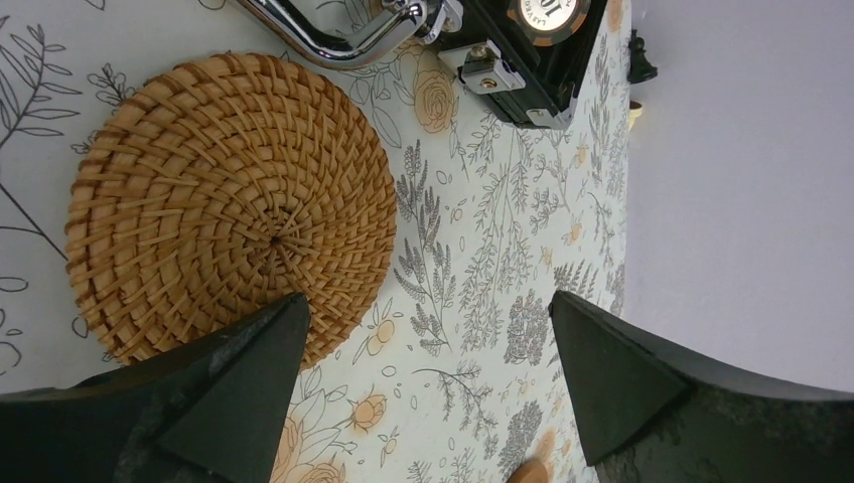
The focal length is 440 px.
Q1. How close are the fingertips to the woven coaster located at 233,206, distance-wise?
[a] 33 mm [b] 68 mm
A1. [b] 68 mm

